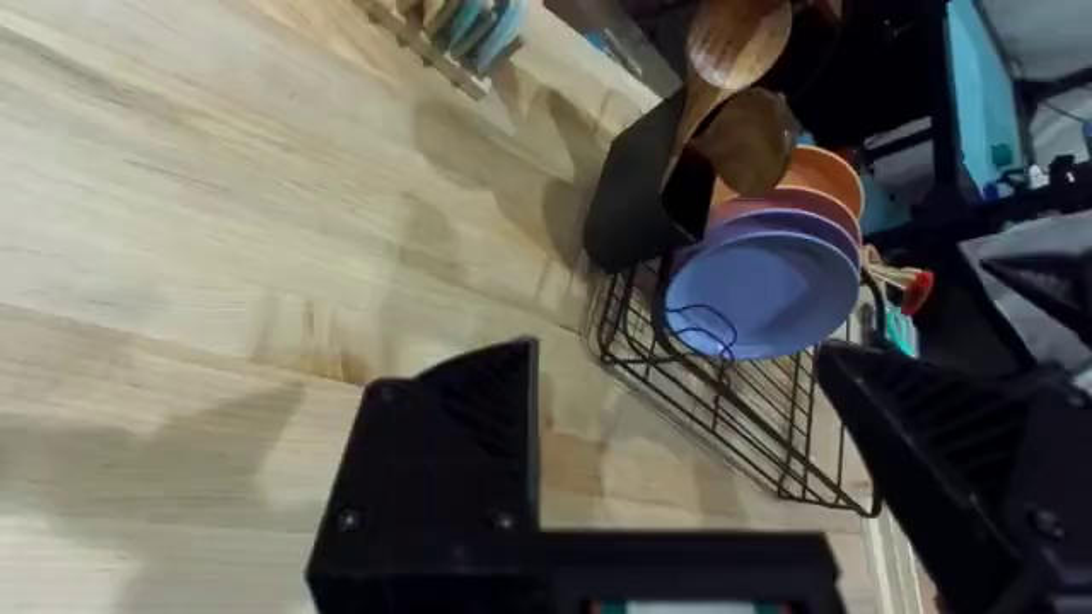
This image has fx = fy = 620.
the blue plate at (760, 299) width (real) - 17 cm
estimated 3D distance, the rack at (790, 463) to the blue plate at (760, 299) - 24 cm
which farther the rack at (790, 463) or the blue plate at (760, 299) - the rack
